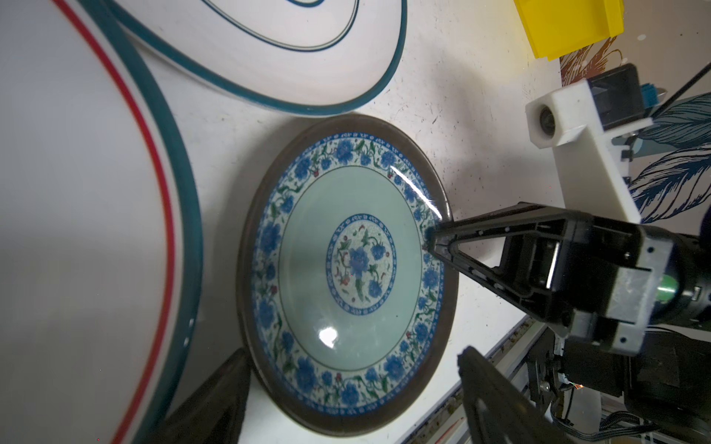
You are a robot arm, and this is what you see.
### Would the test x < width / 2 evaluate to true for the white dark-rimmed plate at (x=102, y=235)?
yes

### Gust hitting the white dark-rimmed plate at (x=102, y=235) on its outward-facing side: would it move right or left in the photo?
right

